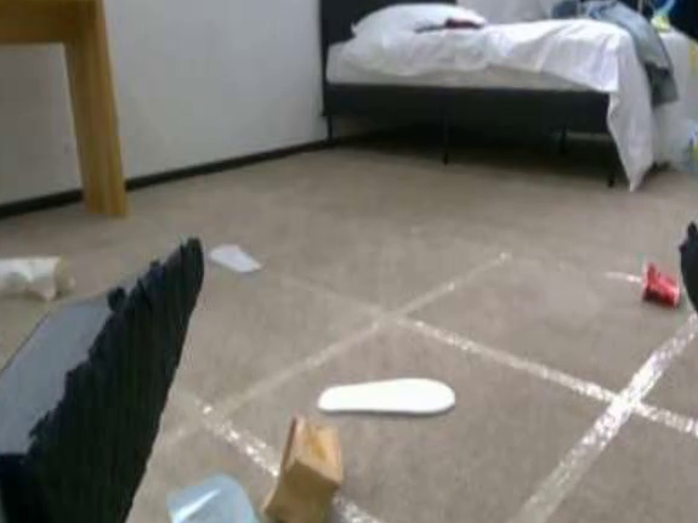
Q: Note to self: check how much farther the surface at (545,46) is from the camera than the surface at (109,246).
A: 119 cm B: 77 cm C: 50 cm D: 184 cm
A: C
Q: I'm trying to tell which is farther from the camera, the bed at (494,62) or the brown bag at (306,475).
A: the bed B: the brown bag
A: A
Q: Can you estimate how far the brown bag at (306,475) is from the surface at (545,46)?
A: 128 cm B: 234 cm C: 70 cm D: 38 cm
A: B
